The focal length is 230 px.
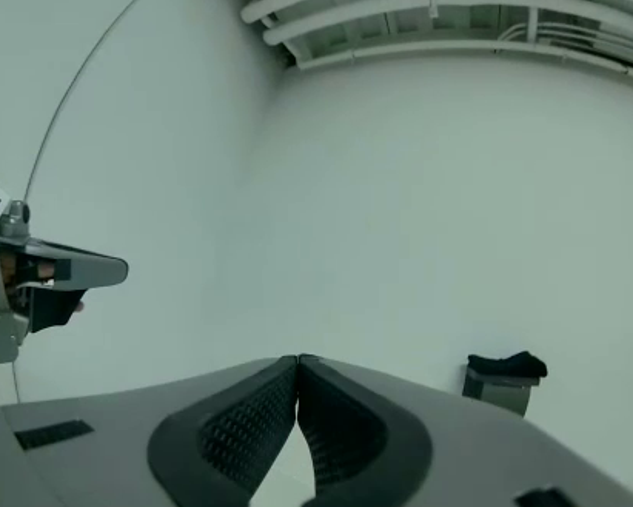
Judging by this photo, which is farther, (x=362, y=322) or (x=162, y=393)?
(x=362, y=322)

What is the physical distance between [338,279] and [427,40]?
4.349ft

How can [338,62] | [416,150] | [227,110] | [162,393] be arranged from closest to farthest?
[162,393]
[416,150]
[227,110]
[338,62]

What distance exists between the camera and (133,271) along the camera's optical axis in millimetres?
676

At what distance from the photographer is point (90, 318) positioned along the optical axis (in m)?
0.535

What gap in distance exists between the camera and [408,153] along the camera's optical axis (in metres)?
0.875

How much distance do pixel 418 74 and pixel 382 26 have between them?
0.609 metres

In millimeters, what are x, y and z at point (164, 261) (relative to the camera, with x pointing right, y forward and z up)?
(-583, 791, -36)

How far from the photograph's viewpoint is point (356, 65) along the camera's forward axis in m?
1.170

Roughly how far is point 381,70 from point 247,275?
4.335 ft

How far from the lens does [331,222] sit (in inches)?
35.26

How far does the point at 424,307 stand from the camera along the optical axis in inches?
27.27

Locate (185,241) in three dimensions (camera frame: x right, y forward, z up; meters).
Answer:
(-0.540, 0.878, 0.046)

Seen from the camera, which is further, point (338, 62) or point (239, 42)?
point (338, 62)

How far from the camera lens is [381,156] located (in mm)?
913

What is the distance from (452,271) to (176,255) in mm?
1005

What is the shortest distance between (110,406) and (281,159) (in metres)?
1.181

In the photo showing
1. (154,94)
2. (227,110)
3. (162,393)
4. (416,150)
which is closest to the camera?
(162,393)

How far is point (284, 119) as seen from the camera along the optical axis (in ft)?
3.938

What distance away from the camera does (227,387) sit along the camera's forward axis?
0.072 m

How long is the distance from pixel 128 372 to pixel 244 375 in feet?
3.124

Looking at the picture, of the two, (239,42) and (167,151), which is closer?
(167,151)

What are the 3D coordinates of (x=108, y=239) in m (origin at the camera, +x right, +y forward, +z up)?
(-0.660, 0.583, 0.035)
